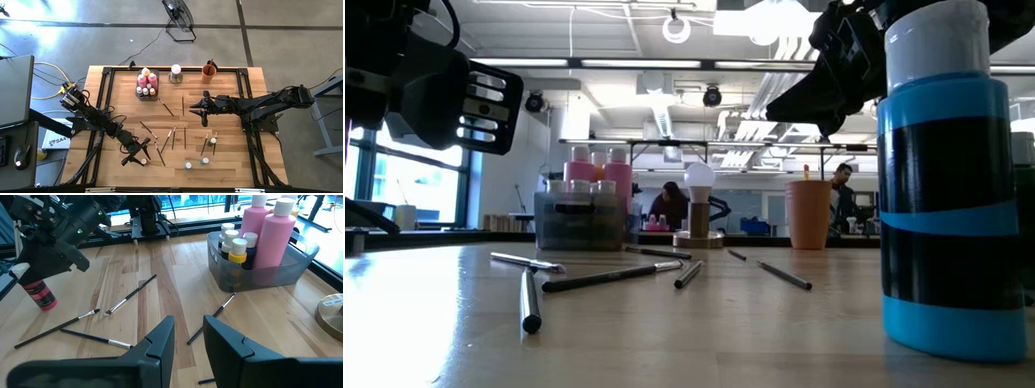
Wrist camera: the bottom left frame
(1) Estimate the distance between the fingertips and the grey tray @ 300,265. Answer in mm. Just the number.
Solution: 333
